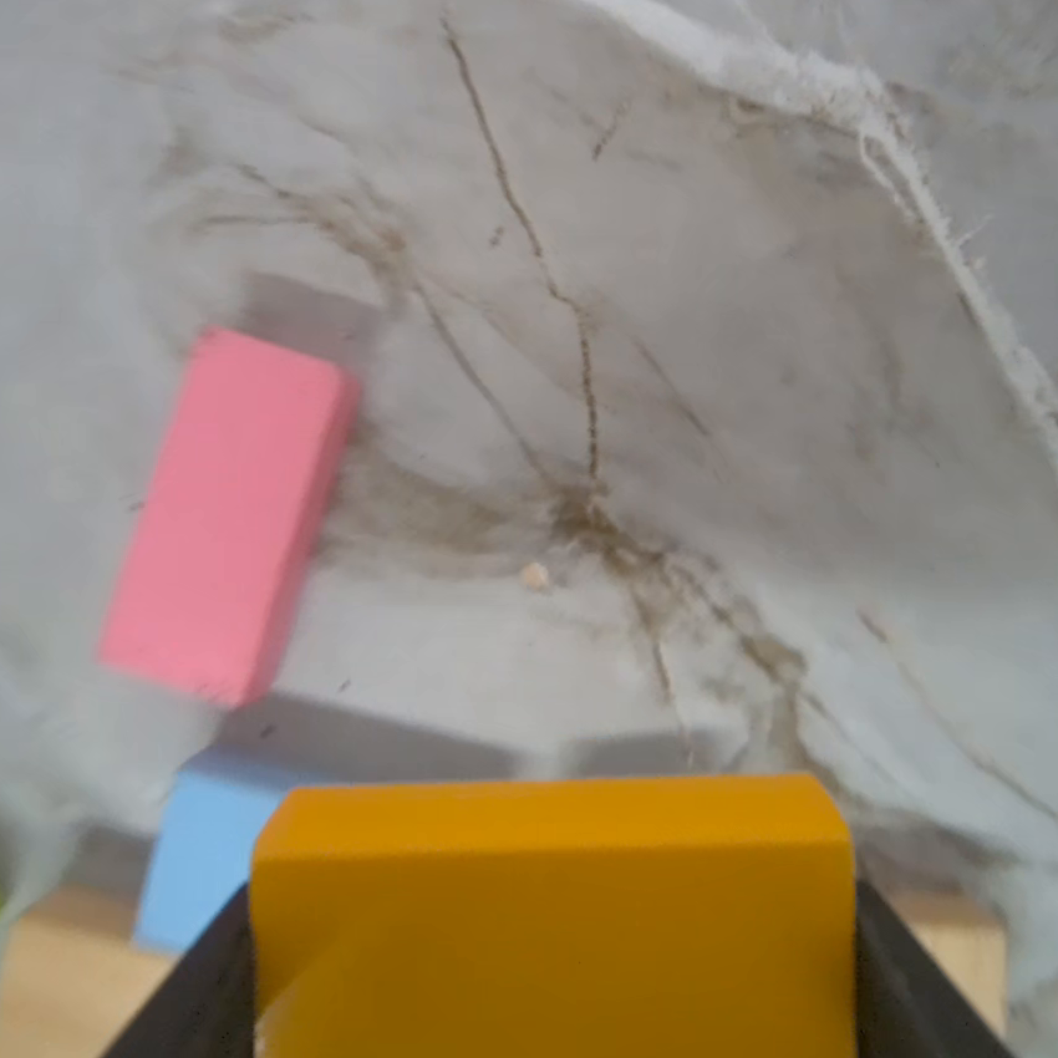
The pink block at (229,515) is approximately 3.0 cm in width.
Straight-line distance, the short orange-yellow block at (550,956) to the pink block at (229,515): 9.6 cm.
